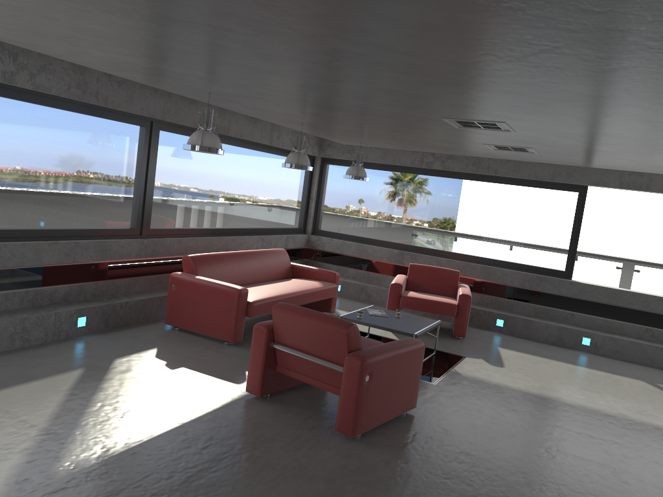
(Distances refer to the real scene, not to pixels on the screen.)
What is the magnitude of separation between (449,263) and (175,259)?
4.60 metres

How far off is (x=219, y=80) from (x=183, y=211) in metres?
3.58

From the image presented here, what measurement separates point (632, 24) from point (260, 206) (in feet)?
25.7

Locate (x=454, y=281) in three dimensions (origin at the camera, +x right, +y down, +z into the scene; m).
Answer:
(1.91, 0.52, 8.94)

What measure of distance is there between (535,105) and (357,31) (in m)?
1.79

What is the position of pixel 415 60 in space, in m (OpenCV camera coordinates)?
(0.46, -1.02, 3.11)

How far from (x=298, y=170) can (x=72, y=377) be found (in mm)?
6374

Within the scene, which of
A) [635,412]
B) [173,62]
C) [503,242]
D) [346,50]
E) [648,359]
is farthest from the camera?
[503,242]

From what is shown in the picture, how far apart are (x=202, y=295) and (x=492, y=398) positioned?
3347 mm

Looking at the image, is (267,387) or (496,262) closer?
(267,387)

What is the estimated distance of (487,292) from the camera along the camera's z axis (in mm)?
9525

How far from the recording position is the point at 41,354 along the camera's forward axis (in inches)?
213

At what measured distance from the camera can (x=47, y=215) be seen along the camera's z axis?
6.06 metres

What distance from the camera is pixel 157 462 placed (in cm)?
371

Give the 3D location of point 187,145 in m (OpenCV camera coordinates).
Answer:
(-1.34, -0.96, 5.36)

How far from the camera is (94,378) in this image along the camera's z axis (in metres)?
4.99

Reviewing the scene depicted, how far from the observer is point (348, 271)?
34.9ft

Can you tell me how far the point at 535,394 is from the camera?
20.2ft

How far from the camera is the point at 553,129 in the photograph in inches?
192

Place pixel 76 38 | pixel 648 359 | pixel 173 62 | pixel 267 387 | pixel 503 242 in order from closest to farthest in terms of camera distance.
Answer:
pixel 76 38, pixel 173 62, pixel 267 387, pixel 648 359, pixel 503 242

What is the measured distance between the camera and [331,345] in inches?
179

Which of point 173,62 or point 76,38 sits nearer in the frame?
point 76,38

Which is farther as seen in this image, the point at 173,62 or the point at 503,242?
the point at 503,242
